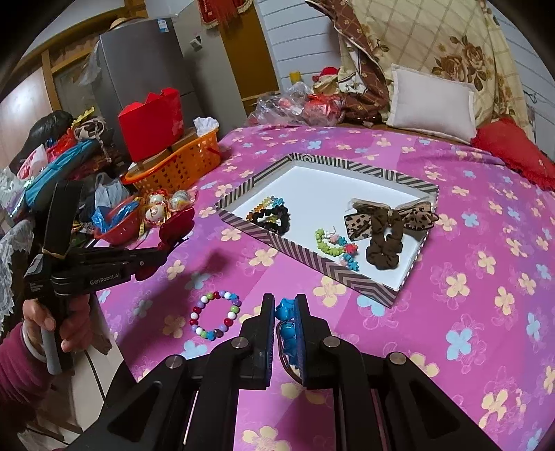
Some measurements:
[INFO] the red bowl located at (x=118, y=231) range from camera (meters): 0.40
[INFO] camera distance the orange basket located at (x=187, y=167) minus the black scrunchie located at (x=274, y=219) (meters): 0.20
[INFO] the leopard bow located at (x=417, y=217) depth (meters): 0.22
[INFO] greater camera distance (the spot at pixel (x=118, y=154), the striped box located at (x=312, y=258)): spot at pixel (x=118, y=154)
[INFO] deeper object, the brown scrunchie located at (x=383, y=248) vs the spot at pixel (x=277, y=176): spot at pixel (x=277, y=176)
